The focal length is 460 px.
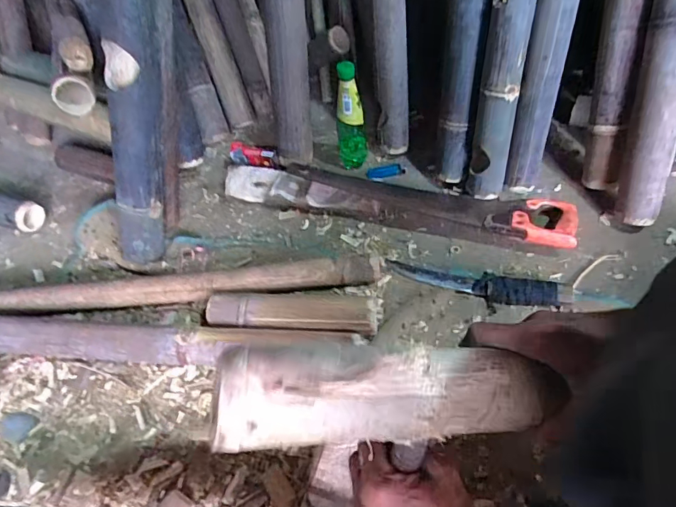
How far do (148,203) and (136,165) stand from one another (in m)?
0.066

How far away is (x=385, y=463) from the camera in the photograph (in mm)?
360

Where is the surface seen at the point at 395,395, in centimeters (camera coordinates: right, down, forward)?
(3.8, 9.3, 30.0)

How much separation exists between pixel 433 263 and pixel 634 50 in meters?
0.442

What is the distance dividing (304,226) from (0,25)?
622 millimetres

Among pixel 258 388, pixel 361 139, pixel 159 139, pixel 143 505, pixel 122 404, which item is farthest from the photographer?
pixel 361 139

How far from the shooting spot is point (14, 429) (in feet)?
2.155

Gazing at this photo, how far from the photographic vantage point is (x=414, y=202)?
801 millimetres

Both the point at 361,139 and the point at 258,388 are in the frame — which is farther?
the point at 361,139

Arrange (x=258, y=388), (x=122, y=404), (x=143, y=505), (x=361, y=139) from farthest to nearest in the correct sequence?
(x=361, y=139)
(x=122, y=404)
(x=143, y=505)
(x=258, y=388)

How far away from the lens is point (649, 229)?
75.4 cm

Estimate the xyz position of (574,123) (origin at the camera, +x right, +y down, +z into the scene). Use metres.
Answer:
(0.489, -0.267, 0.930)

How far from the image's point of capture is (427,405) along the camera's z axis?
0.304 m

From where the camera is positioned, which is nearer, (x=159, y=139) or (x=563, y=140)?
(x=159, y=139)

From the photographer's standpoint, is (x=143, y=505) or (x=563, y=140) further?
(x=563, y=140)

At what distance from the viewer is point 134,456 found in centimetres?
62.7

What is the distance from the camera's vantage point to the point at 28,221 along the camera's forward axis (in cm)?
86.9

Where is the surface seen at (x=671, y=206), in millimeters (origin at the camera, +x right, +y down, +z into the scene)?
(594, -84, 798)

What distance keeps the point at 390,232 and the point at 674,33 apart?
504 mm

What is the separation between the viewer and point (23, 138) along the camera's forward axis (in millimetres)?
1027

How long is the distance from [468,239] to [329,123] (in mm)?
450

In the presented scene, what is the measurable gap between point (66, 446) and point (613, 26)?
1006 mm

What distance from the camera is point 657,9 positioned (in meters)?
0.632
